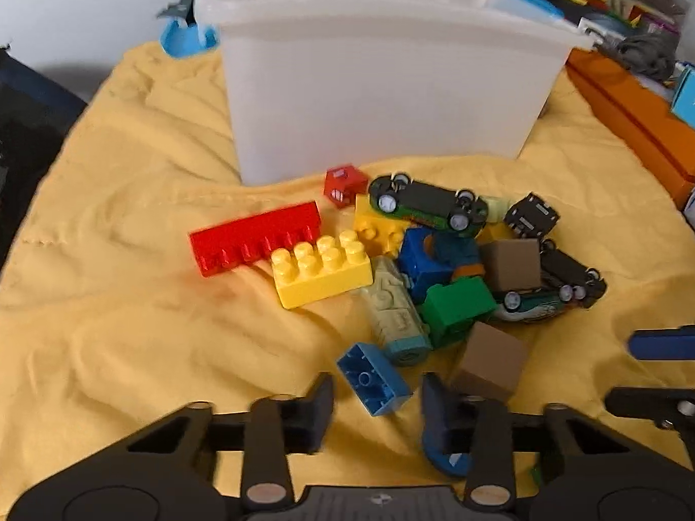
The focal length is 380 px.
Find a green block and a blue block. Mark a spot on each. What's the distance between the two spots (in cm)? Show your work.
Green block: pixel (452, 307), depth ~ 17.4 cm
Blue block: pixel (378, 385), depth ~ 16.0 cm
Gap across the image ~ 4.8 cm
Depth gap = 17.4 - 16.0 = 1.4 cm
Total distance = sqrt(gap across the image**2 + depth gap**2) = sqrt(4.8**2 + 1.4**2) = 5.0 cm
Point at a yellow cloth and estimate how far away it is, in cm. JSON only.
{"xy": [104, 330], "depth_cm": 16.3}
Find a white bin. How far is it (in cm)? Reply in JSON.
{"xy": [358, 64], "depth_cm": 18.1}
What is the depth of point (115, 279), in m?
0.180
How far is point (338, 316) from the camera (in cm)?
19.2
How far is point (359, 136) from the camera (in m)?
0.229
